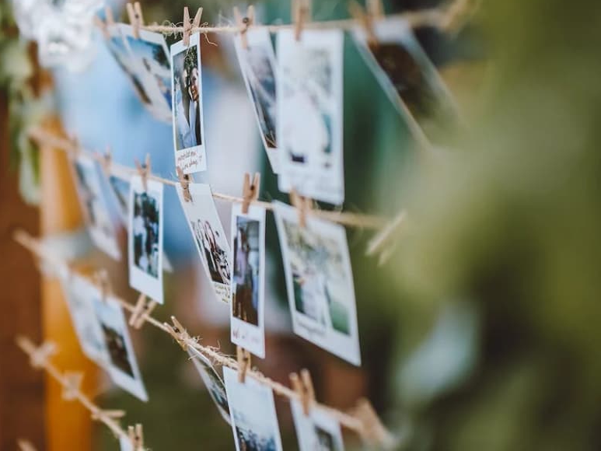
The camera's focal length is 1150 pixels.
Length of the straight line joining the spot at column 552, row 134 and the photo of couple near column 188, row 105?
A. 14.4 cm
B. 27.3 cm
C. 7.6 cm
B
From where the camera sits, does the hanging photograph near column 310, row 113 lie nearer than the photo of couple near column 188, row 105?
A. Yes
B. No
A
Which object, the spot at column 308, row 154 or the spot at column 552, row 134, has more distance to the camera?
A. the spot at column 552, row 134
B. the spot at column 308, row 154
B
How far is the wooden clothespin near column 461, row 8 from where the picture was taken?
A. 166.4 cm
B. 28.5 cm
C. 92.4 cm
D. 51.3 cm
D
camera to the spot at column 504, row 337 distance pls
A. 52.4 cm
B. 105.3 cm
A
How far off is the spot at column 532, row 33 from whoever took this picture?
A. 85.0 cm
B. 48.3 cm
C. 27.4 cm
B
